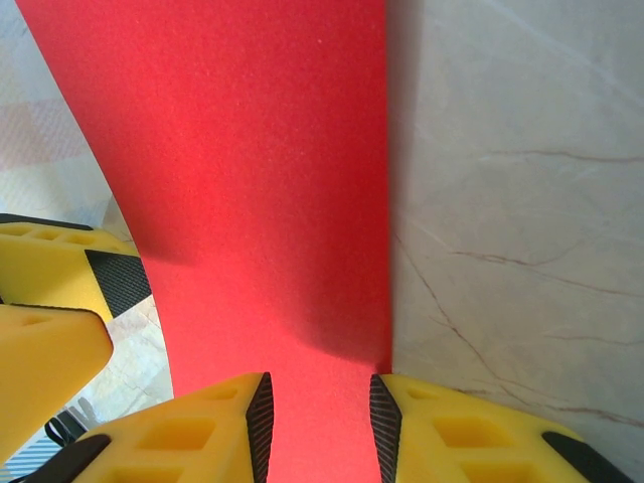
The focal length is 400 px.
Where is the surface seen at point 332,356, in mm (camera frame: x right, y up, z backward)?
(4, -28, -97)

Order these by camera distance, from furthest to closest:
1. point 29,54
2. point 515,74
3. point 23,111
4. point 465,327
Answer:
point 23,111, point 29,54, point 465,327, point 515,74

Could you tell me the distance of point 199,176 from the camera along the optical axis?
0.329 feet

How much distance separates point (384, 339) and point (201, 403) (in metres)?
0.04

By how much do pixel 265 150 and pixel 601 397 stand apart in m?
0.07

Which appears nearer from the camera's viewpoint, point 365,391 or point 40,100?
point 365,391

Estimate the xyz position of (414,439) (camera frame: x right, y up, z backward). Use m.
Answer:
(0.015, -0.030, -0.061)

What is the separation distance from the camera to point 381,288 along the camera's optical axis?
3.10 inches

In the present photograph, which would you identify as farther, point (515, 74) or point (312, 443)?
point (312, 443)

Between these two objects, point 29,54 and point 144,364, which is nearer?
point 29,54

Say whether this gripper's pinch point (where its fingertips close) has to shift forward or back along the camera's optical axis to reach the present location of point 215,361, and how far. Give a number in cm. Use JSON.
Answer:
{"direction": "forward", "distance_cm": 4.9}

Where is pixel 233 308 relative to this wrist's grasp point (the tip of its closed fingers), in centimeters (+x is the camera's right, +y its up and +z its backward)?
(-2.6, 1.6, -2.4)

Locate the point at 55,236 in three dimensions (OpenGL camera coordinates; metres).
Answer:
(-0.100, 0.002, -0.151)

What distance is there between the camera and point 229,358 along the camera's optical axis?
13.3cm

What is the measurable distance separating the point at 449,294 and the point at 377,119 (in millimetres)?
33

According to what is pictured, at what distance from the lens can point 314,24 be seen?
63 millimetres

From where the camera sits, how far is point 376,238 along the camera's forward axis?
0.07 metres

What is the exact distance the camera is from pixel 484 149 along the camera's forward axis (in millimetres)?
57

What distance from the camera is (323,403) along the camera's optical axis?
0.353 feet

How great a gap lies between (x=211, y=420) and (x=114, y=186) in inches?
3.89

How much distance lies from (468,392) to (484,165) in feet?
0.15

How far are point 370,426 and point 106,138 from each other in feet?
0.38

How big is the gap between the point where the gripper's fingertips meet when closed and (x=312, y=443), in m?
0.04

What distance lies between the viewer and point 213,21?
77 millimetres

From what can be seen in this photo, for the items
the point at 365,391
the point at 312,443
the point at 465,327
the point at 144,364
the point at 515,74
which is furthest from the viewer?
the point at 144,364

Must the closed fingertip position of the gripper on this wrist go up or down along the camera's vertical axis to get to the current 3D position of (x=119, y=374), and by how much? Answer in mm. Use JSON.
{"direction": "down", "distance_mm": 47}

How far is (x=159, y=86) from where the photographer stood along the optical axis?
0.313 feet
